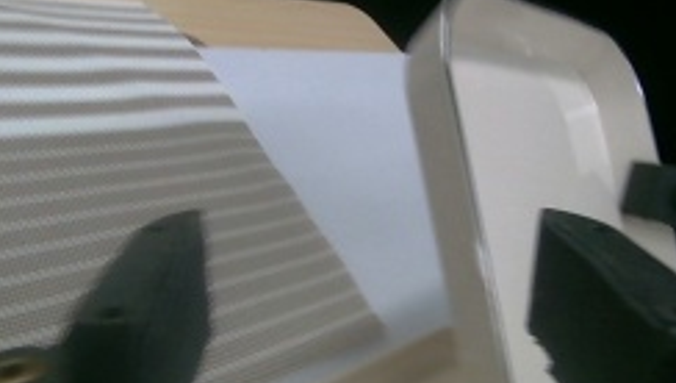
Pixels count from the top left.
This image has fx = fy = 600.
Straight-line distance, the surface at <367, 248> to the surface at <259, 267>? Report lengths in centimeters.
I get 7.4 cm.

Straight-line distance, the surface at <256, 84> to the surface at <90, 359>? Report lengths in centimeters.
I get 34.7 cm.

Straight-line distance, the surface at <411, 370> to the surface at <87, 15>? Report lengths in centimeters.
I get 28.3 cm.

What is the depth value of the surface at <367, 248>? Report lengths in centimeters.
34.1 cm, roughly.

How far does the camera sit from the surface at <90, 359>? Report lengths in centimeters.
It's about 6.5 cm away.

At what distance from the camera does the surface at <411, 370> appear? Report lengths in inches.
It's about 11.4 in away.

